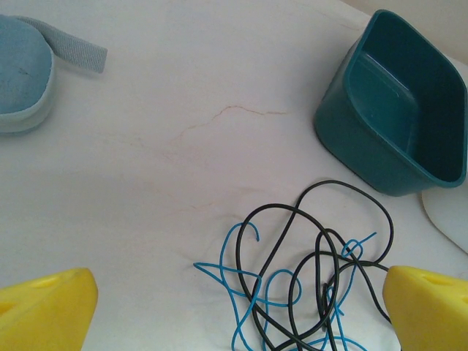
Would turning the camera right swing it away from or toward the blue pouch at (30, 42)?
Answer:
away from
Counting items across the picture from one side, which side, left or right, should you count from for the blue pouch at (30, 42) to be counted after the faint hairline crack at (192, 127)?
Answer:
right
